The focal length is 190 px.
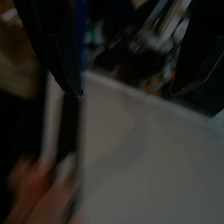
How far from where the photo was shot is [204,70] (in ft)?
0.260

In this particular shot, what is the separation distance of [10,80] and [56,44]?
2.956ft

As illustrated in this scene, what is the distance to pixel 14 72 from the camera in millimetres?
847

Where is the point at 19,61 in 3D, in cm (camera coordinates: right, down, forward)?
(-42.5, -23.2, 85.4)

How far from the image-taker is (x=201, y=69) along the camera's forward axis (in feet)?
0.259

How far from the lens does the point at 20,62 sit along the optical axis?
854mm

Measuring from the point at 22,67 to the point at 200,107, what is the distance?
0.849m

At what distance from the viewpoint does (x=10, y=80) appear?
0.845 m

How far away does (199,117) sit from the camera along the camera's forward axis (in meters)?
0.934

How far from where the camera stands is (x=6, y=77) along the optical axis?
33.20 inches

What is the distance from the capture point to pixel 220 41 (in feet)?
0.224

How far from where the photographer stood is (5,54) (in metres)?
0.839

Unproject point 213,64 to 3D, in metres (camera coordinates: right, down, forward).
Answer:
(0.041, -0.019, 0.077)

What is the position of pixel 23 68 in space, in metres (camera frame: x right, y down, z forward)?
(-0.407, -0.200, 0.854)
